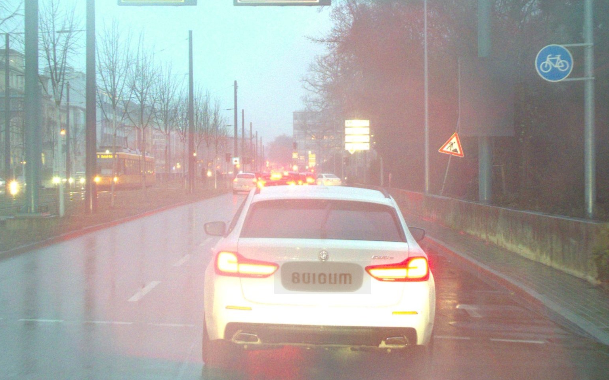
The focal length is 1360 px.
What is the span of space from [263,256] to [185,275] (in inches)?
22.7

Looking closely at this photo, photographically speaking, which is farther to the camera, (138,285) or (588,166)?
(588,166)

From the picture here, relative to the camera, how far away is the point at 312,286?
31.9 feet

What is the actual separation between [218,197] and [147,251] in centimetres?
67

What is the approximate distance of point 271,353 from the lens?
31.7 feet

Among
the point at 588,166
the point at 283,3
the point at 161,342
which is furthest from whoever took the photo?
the point at 283,3

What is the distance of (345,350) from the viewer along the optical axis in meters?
9.66

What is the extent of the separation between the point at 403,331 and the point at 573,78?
13.1m

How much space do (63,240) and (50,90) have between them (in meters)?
5.49

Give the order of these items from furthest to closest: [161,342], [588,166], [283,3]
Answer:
[283,3] > [588,166] > [161,342]

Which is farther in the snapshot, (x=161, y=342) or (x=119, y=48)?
(x=119, y=48)

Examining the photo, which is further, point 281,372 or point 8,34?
point 8,34

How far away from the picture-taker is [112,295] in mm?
9523

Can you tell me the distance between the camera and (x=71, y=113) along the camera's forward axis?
38.0m

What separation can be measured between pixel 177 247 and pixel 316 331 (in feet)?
3.85

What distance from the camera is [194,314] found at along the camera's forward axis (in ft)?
31.8

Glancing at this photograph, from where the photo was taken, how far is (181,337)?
9.61m

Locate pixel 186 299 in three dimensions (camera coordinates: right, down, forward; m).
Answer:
(-0.85, 0.79, 9.78)

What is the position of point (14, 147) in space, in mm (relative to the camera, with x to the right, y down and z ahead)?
(-6953, -1015, 32440)

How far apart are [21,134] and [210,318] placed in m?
23.8

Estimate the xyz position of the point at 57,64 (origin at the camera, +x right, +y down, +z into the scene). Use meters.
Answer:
(-5.93, -3.00, 32.54)

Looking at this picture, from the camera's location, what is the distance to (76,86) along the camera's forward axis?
3265 centimetres

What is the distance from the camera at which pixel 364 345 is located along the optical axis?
9.67 m
